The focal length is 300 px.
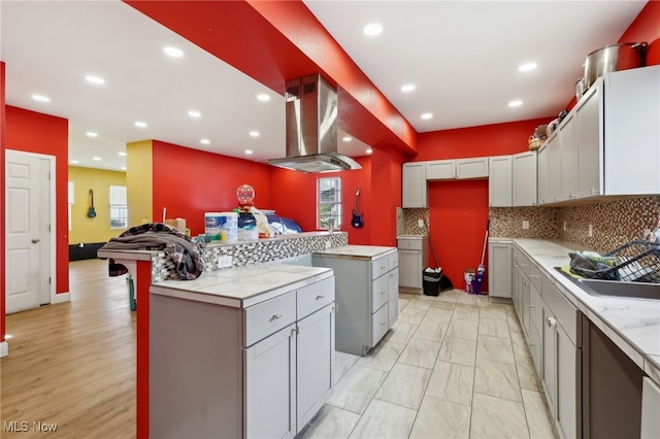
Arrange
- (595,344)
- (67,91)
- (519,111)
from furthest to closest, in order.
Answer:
(519,111)
(67,91)
(595,344)

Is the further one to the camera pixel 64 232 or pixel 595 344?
pixel 64 232

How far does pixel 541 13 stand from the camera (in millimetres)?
2188

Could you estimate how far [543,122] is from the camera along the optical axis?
4.51 metres

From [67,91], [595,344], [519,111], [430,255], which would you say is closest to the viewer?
[595,344]

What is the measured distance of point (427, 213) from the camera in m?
5.41

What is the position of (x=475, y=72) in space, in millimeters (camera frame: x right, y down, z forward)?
(1518, -1528, 3105)

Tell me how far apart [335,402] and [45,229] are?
16.5ft

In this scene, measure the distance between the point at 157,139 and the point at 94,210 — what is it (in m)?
5.53

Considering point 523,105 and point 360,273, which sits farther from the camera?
point 523,105

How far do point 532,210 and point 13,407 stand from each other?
19.9 ft

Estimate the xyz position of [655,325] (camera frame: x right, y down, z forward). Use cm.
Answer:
(112, 36, 103)

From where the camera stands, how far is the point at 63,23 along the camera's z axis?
2.31 metres

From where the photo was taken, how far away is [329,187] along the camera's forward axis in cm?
802

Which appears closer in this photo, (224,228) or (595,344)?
(595,344)

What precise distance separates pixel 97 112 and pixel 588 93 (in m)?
5.72

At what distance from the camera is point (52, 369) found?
8.43ft

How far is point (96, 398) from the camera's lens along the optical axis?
2164mm

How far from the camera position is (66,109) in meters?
4.21

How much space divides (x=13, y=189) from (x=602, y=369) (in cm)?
634

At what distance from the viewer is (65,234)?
4.65 m

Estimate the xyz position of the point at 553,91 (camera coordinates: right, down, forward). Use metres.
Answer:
(2.65, -1.53, 3.55)

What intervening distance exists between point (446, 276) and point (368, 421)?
3.82 meters
